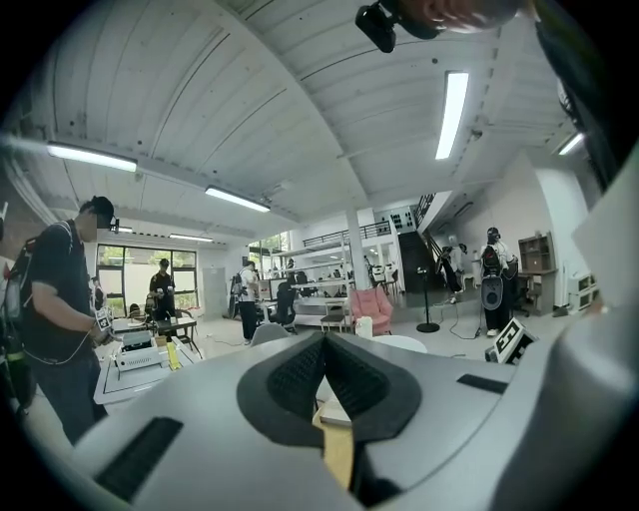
**What's the depth of the point at (381, 304) in this frame? Say it as you would aloud.**
eight feet

**What's the depth of the point at (300, 156) in this frame? Say it as you would aloud.**
six feet

**What's the depth of the point at (319, 128) in this frame? Say it as you would aloud.**
four feet

**What's the depth of the point at (257, 185) in this frame? Say it as you would aloud.**
eight feet

**What's the depth of the point at (450, 164) in this frame? Say it as you would aloud.**
seven feet

**What's the depth of the point at (339, 178) in this frame? Say it as you would aloud.**
eight feet

**The point at (320, 193) — depth? Say it as you would aloud.**
ten feet

**Please estimate how far the point at (450, 164) lies from the point at (320, 193). Say it as you would aloud.**
nine feet

